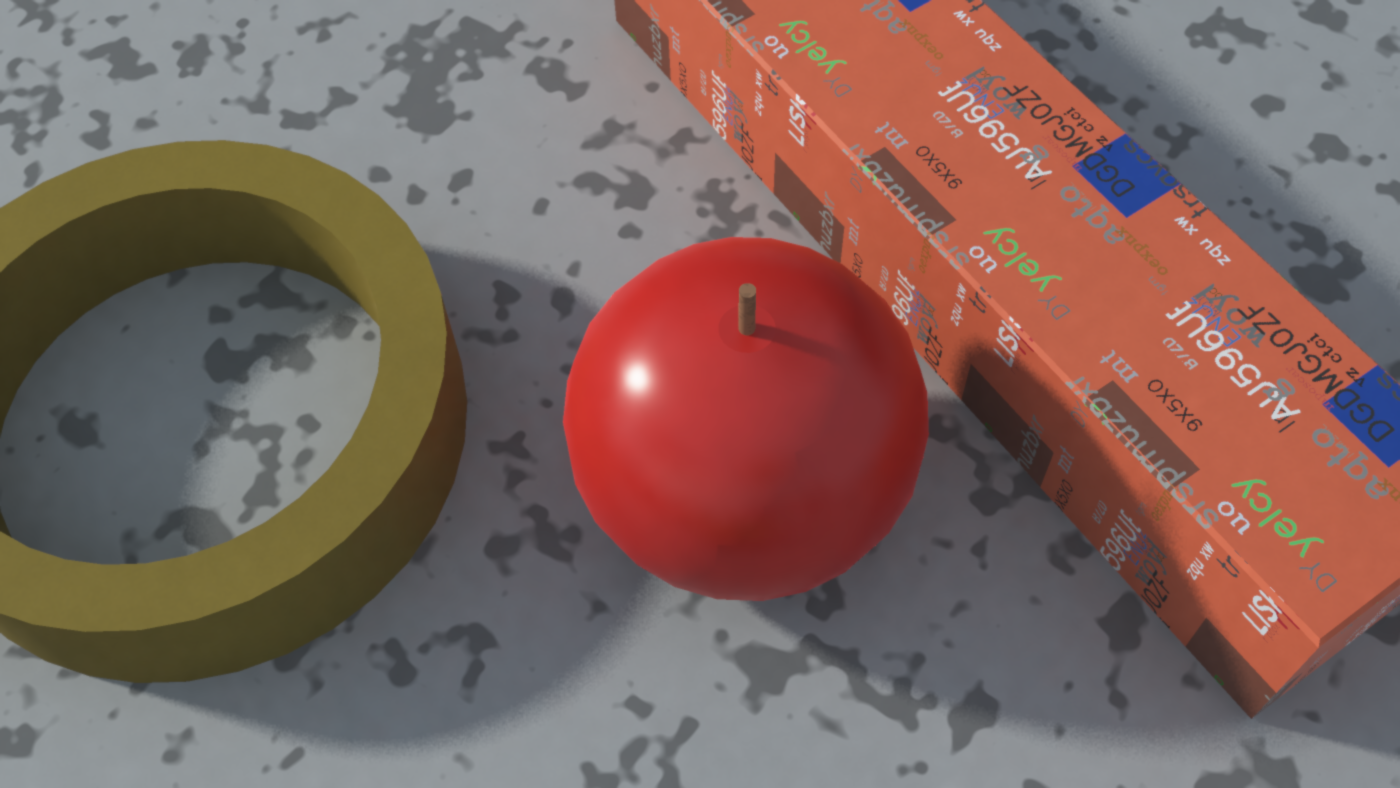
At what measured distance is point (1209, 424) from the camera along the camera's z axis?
9.44 inches

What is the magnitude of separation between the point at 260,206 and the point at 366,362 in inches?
1.38

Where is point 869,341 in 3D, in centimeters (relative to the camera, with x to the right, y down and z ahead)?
(2.6, -0.8, 23.1)

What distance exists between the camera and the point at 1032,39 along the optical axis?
0.328 m

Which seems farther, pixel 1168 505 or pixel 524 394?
pixel 524 394

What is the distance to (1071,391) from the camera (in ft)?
0.803

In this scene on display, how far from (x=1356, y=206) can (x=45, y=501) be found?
0.259 metres

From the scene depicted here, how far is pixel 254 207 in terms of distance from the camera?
284 mm

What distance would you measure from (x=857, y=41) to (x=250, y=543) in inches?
5.55

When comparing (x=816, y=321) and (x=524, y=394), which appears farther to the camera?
(x=524, y=394)

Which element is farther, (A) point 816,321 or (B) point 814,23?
(B) point 814,23

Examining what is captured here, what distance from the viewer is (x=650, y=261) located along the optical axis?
0.300 meters

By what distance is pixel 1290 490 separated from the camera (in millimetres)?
234

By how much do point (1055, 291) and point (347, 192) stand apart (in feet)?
0.424

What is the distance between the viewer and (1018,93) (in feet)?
0.901

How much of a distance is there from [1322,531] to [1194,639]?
0.033 metres

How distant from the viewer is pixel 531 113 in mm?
320

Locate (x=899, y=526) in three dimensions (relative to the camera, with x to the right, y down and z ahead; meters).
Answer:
(0.036, 0.024, 0.270)

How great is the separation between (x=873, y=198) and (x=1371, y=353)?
0.333 ft

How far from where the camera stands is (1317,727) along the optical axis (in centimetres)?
25.0

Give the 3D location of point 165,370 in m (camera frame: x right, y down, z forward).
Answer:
(-0.102, -0.004, 0.289)
